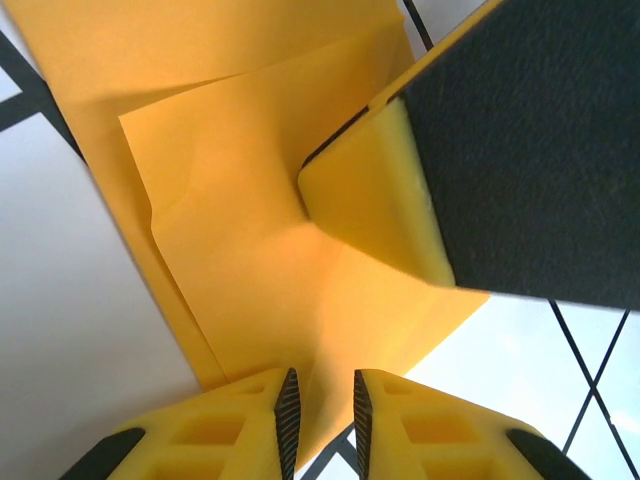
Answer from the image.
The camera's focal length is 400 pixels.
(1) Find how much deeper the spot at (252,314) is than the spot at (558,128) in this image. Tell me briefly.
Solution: 37 mm farther.
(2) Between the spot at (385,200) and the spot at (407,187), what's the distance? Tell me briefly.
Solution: Roughly 6 mm.
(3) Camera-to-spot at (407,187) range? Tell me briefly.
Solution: Depth: 63 mm.
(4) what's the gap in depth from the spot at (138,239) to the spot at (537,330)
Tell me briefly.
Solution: It's 76 mm farther away.
